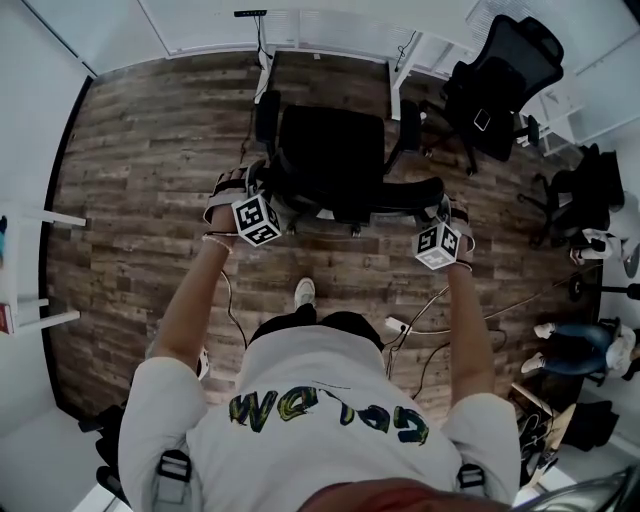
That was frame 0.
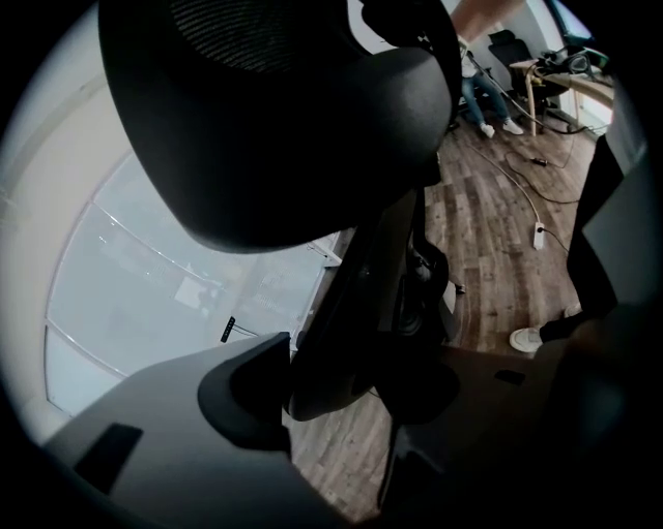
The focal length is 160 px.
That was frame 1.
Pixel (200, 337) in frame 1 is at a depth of 100.2cm.
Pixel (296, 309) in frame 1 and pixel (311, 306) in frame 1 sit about 19.3cm from each other.
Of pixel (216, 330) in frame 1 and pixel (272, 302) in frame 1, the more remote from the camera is pixel (272, 302) in frame 1.
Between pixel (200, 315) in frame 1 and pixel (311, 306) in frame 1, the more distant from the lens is pixel (311, 306) in frame 1.
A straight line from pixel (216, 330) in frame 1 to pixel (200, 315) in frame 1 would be 19.5cm long.
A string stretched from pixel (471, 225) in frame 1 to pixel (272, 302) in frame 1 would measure 183.2cm.
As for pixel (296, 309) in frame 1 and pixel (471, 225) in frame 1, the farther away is pixel (296, 309) in frame 1.
